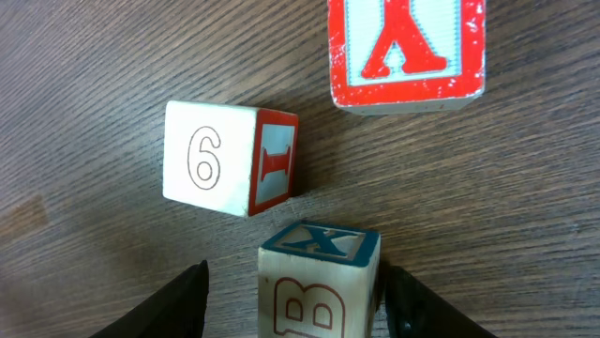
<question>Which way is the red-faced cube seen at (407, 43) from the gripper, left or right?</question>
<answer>right</answer>
